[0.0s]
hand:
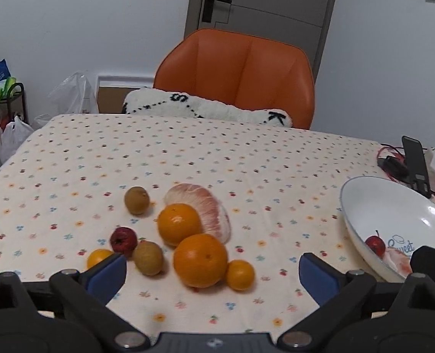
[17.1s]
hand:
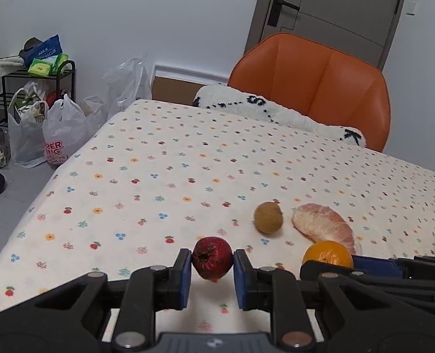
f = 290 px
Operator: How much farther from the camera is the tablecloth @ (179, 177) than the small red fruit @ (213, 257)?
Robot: 5.3 inches
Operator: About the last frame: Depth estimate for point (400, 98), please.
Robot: 52.6 inches
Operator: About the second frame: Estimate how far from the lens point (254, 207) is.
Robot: 10.7 inches
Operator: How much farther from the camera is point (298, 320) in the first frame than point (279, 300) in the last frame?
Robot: 4.6 inches
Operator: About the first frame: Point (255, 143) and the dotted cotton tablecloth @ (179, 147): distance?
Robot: 5.1 inches
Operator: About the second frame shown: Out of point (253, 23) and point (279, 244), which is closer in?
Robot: Point (279, 244)
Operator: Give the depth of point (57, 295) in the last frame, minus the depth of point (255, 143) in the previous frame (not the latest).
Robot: -15.4 inches
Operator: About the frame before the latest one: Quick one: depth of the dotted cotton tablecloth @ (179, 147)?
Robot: 16.3 inches
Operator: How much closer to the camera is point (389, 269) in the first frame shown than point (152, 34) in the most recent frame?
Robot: 49.8 inches
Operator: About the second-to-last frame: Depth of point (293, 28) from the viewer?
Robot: 61.5 inches
